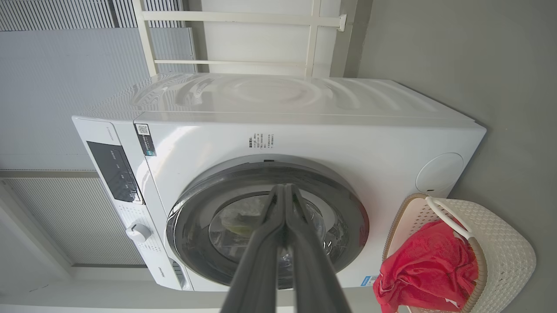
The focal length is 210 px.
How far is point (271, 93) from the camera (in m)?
0.457
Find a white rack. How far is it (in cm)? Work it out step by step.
Pixel: (316, 21)
Endpoints: (140, 38), (316, 38)
Span in the image = 316 - 140 = 176 px
True span ≈ 70.3 cm
Distance = focal length * true span / span in the image = 210 * 70.3 / 176 = 83.9 cm
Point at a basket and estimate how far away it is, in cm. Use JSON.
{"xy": [505, 257], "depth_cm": 28.5}
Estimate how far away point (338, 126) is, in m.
0.365
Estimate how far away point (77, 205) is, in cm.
129.8
